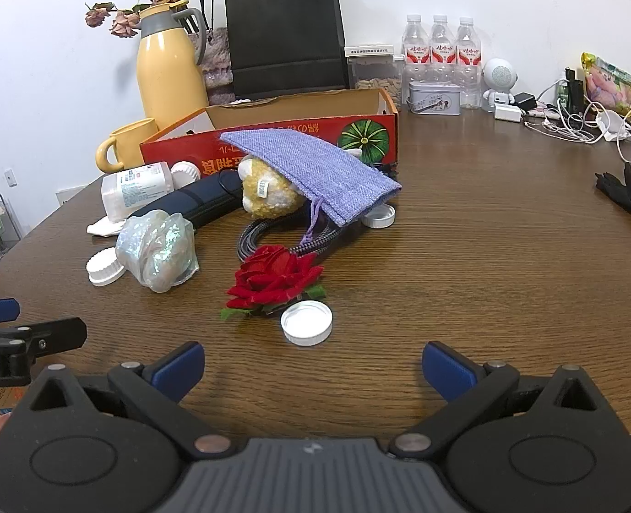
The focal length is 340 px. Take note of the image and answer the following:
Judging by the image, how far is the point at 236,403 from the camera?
0.165 meters

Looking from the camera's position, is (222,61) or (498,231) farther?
(222,61)

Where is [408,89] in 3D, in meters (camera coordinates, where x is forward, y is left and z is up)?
(0.675, -0.206, 0.370)

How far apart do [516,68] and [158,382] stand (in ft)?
3.006

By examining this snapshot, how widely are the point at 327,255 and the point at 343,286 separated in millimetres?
40

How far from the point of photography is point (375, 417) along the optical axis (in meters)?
0.151

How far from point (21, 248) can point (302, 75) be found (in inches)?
24.83

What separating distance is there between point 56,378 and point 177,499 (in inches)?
2.13

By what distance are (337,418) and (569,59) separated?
37.56 inches

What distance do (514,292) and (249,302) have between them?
0.177 meters

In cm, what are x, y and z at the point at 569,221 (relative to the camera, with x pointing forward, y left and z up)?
(27.0, -25.2, 3.6)

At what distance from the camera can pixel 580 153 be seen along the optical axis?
1.399 ft

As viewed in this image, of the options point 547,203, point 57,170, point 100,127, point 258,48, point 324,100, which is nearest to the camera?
point 547,203

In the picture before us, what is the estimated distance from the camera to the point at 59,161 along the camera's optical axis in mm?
1044

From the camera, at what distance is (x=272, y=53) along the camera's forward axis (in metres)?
0.650

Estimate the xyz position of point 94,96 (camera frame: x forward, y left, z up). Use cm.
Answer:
(87.1, 73.3, 53.5)

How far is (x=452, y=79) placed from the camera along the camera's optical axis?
0.657 m

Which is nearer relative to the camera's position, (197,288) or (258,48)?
(197,288)

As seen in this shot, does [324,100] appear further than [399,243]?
Yes

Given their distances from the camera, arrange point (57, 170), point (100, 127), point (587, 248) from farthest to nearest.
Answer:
1. point (57, 170)
2. point (100, 127)
3. point (587, 248)

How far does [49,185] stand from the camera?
112.2 cm

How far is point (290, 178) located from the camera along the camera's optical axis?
0.815 ft

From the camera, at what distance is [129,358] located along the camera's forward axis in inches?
7.69
